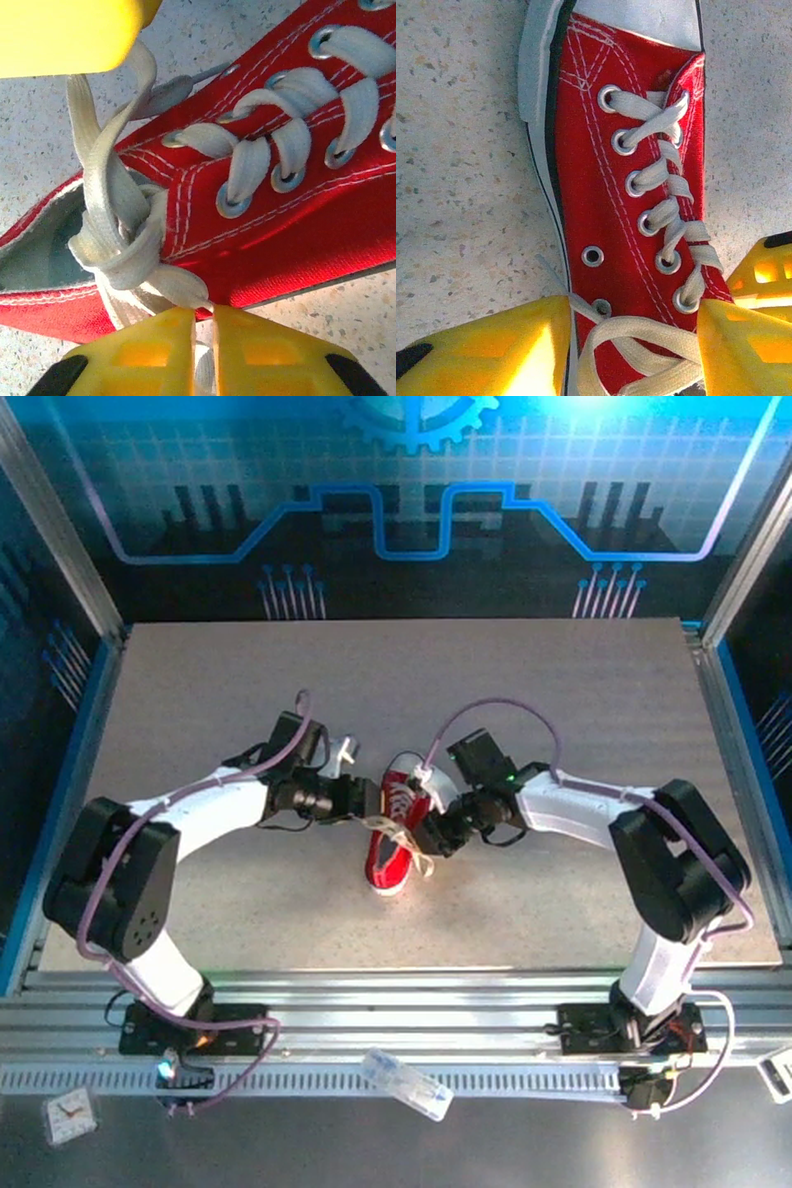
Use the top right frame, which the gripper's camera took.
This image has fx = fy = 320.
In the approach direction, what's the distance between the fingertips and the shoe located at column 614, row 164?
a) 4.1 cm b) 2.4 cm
a
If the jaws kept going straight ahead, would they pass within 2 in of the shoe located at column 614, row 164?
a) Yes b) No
a
